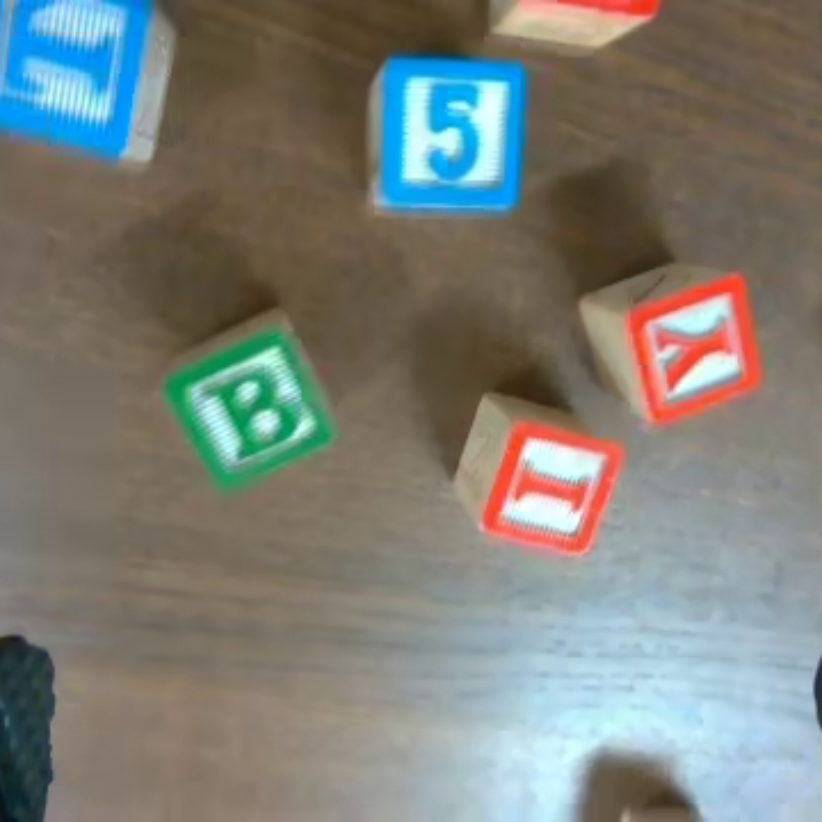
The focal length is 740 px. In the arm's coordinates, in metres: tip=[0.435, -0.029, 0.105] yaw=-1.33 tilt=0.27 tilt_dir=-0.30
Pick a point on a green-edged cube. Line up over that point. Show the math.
Green-edged cube: pixel (245, 398)
Where the gripper would land: (350, 444)
Offset right in the picture: about -0.025 m
Offset up in the picture: about 0.020 m
Picture right, in the arm's axes = (cos(yaw), sin(yaw)) = (cos(-1.33), sin(-1.33)) = (0.238, -0.971)
Picture up, in the arm's axes = (-sin(yaw), cos(yaw)) = (0.971, 0.238)
Move = offset right * picture right + offset up * picture up = -0.025 * (0.238, -0.971) + 0.020 * (0.971, 0.238) = (0.013, 0.029) m
Goal = tip + move = (0.435, -0.029) + (0.013, 0.029) = (0.448, 0.000) m
Length of the move = sqrt(0.013^2 + 0.029^2) = 0.032 m
Lined up to begin with (within 0.02 m)? 0.032 >= 0.02, so no
